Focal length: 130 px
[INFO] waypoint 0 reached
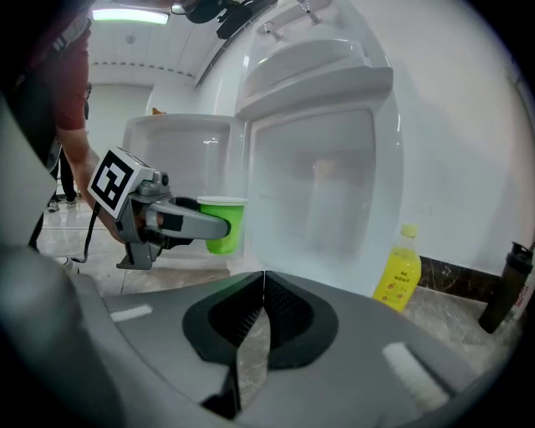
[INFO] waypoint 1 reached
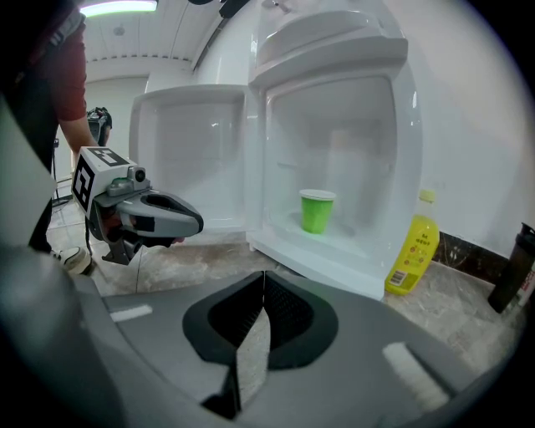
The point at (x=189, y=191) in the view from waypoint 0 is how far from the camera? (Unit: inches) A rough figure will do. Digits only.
11
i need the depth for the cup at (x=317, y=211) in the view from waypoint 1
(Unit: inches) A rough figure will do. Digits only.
9
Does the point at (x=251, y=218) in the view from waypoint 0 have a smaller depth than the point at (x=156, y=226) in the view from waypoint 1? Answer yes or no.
no
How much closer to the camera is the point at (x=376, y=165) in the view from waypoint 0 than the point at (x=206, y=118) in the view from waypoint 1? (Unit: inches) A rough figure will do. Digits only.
5
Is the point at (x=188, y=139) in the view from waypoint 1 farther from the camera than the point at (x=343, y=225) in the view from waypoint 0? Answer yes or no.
yes
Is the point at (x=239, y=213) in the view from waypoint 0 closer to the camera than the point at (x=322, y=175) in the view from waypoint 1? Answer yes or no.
yes
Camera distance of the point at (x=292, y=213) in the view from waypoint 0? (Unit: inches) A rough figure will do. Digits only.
12
